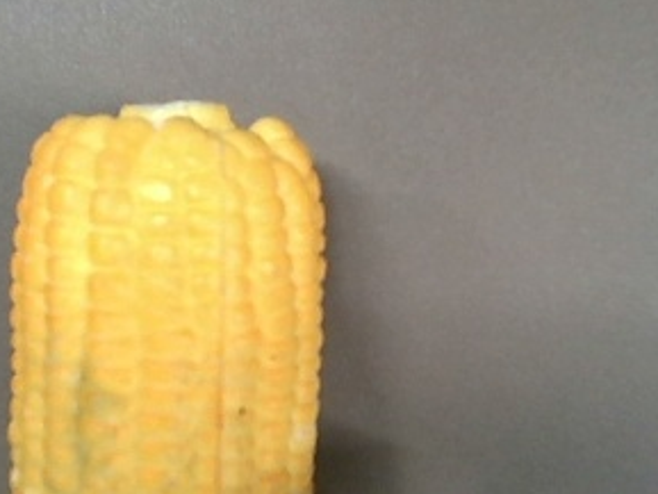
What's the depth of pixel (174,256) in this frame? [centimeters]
It's about 13 centimeters away.
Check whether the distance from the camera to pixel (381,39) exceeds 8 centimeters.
Yes
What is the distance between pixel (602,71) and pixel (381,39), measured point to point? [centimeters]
Roughly 4 centimeters in a straight line.
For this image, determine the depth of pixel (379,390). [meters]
It's roughly 0.17 meters from the lens.
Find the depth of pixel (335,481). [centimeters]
Roughly 17 centimeters from the viewpoint.
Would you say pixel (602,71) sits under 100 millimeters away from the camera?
No
